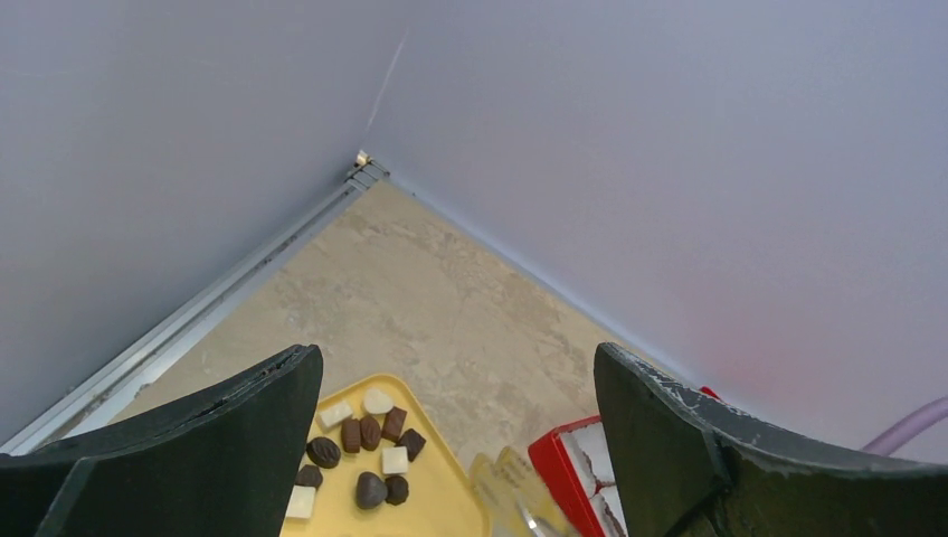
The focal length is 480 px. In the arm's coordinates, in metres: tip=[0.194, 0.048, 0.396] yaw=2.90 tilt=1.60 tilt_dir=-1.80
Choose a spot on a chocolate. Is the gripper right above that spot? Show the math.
Chocolate: pixel (324, 453)
Where the gripper would land: below the picture
Error right in the picture: about 0.025 m
Error up in the picture: about 0.116 m
Picture right, in the arm's axes = (cos(yaw), sin(yaw)) = (cos(2.90), sin(2.90)) = (-0.971, 0.239)
Picture up, in the arm's axes = (-sin(yaw), cos(yaw)) = (-0.239, -0.971)
Move = error right * picture right + error up * picture up = 0.025 * (-0.971, 0.239) + 0.116 * (-0.239, -0.971) = (-0.052, -0.107) m
Target = tip + move = (0.194, 0.048) + (-0.052, -0.107) = (0.142, -0.059) m
Length of the move = sqrt((-0.052)^2 + (-0.107)^2) = 0.119 m
Lined up (within 0.02 m)? 0.119 >= 0.02, so no
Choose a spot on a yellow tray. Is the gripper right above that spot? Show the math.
Yellow tray: pixel (443, 511)
Where the gripper would land: below the picture
Error right in the picture: about 0.160 m
Error up in the picture: about 0.085 m
Picture right, in the arm's axes = (cos(yaw), sin(yaw)) = (cos(2.90), sin(2.90)) = (-0.971, 0.239)
Picture up, in the arm's axes = (-sin(yaw), cos(yaw)) = (-0.239, -0.971)
Move = error right * picture right + error up * picture up = 0.160 * (-0.971, 0.239) + 0.085 * (-0.239, -0.971) = (-0.176, -0.044) m
Target = tip + move = (0.194, 0.048) + (-0.176, -0.044) = (0.018, 0.004) m
Length of the move = sqrt((-0.176)^2 + (-0.044)^2) = 0.181 m
Lined up (within 0.02 m)? 0.181 >= 0.02, so no
